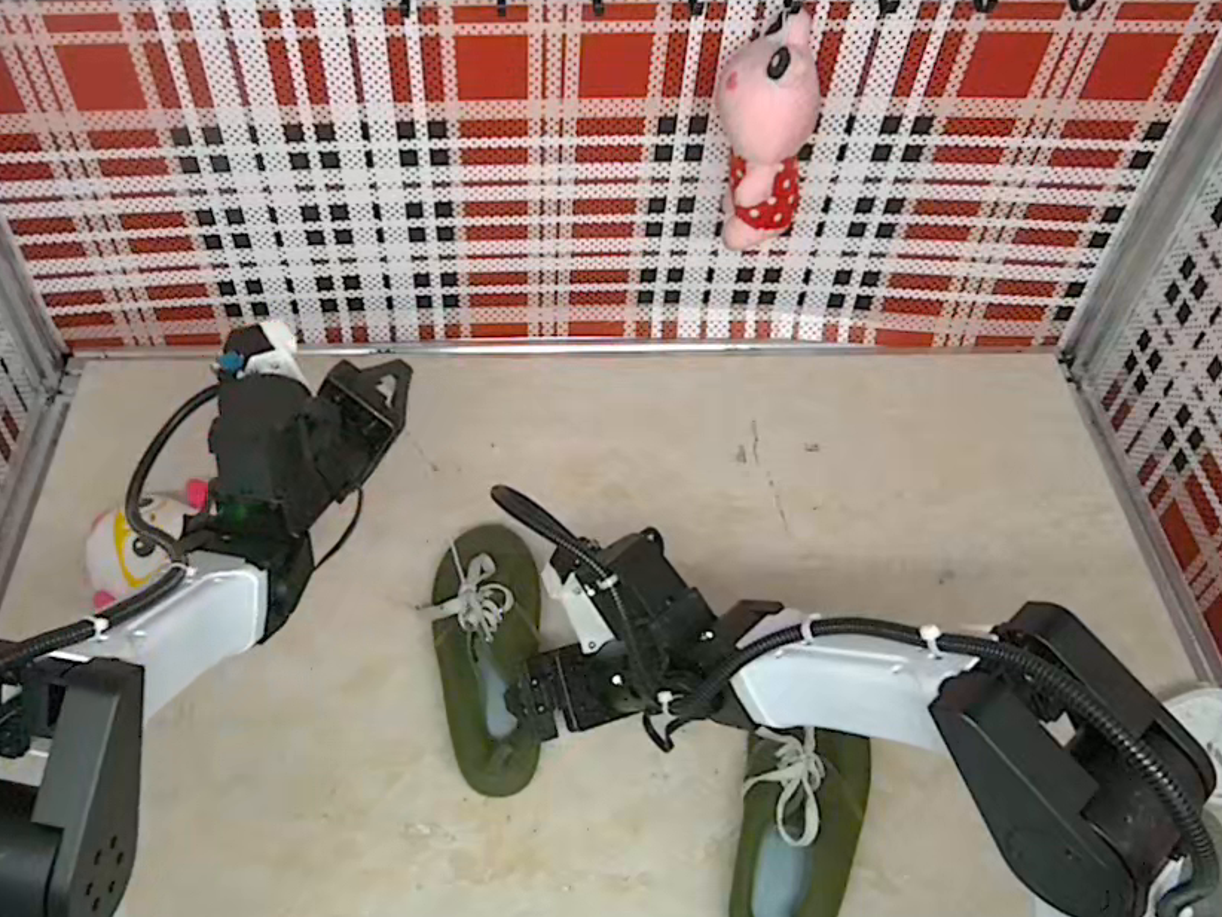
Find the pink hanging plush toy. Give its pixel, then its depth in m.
(767, 73), 0.918 m
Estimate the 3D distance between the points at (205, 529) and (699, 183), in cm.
64.1
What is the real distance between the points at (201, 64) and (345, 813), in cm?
68.1
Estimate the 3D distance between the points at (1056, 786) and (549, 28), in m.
0.755
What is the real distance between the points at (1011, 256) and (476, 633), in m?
0.730
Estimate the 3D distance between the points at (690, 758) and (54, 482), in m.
0.709
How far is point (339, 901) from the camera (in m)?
0.863
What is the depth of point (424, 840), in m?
0.889
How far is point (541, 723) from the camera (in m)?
0.856
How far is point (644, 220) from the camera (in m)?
1.171
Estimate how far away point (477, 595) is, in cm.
94.5
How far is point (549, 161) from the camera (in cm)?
110.2
